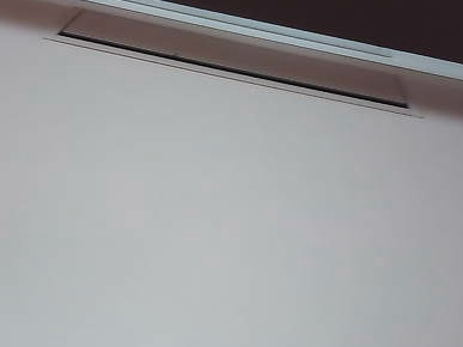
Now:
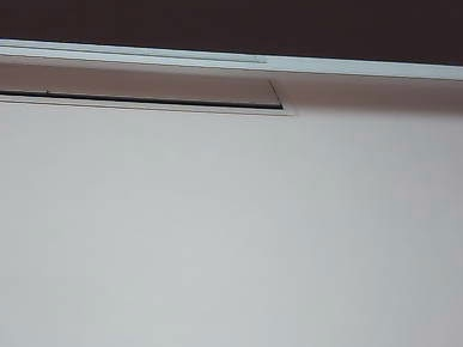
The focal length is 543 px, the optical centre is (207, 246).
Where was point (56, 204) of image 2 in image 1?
[180, 166]
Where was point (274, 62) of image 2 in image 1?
[399, 58]
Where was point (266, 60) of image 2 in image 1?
[391, 54]
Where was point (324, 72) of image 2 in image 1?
[450, 76]
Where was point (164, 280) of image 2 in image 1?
[282, 260]
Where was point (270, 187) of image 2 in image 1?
[391, 185]
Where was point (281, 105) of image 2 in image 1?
[406, 104]
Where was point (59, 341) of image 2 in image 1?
[181, 299]
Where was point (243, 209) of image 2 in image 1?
[362, 204]
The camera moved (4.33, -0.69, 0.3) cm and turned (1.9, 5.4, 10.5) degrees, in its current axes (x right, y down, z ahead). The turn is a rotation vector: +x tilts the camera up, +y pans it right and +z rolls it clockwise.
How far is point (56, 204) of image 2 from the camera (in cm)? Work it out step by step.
Same point in image 1: (180, 166)
Lens distortion: small
Corrected for the turn = (180, 166) rotated by (-1.9, -5.4, -10.5) degrees = (116, 194)
Shift in x = 116 - 56 = 60 px
Pixels from centre = 116 - 207 = -91 px
Depth = (focal length * move right - pixels from centre * move ahead) / shift = (543 * 4.33 - (-91) * 0.3) / 60 = (2351.19 - (-27.3)) / 60 = 2378.49 / 60 = 39.6 cm
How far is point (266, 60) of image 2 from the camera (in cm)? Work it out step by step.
Same point in image 1: (391, 54)
Lens distortion: small
Corrected for the turn = (391, 54) rotated by (-1.9, -5.4, -10.5) degrees = (299, 54)
Shift in x = 299 - 266 = 33 px
Pixels from centre = 299 - 207 = 92 px
Depth = (focal length * move right - pixels from centre * move ahead) / shift = (543 * 4.33 - 92 * 0.3) / 33 = (2351.19 - 27.6) / 33 = 2323.59 / 33 = 70.4 cm
